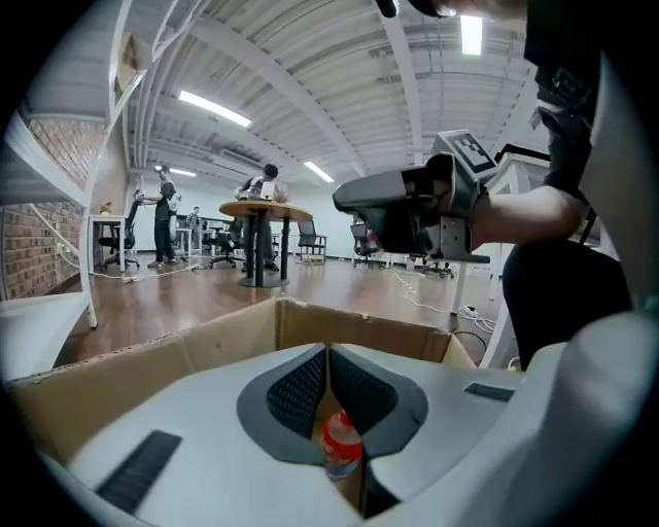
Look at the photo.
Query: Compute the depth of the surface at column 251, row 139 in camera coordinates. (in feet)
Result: 8.9
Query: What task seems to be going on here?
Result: Picking a bottle out of a box
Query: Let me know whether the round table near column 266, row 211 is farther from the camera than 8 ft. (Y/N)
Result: N
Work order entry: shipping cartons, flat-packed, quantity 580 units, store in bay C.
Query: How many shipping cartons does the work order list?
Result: 580 units
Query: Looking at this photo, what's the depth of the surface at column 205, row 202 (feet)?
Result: 13.7
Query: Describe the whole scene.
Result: A wide fisheye view shows a large indoor room with a wood-look floor, a white beamed ceiling and bright strip lights. In front, pale gripper parts with dark textured pads reach into an open cardboard box, and a person's arm wearing a dark device is on the right. Farther back there are people, desks, chairs and a wooden table.
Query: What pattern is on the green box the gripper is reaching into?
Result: The box is brown cardboard, not green.
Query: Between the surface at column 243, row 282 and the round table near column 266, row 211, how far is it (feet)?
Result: 2.4
